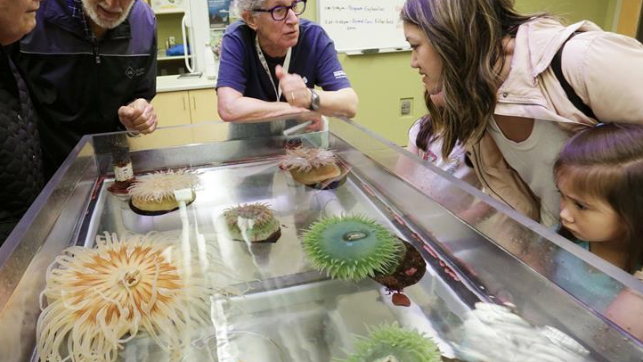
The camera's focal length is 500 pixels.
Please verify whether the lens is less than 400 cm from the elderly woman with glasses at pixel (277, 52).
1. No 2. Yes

2. Yes

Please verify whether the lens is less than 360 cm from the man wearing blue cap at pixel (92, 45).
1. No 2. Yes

2. Yes

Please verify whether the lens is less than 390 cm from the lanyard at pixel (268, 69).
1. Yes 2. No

1. Yes

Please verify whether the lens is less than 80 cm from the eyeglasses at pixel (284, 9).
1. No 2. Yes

1. No

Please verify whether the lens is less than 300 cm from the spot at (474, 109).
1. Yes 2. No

1. Yes

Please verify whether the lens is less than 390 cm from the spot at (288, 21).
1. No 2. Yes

2. Yes

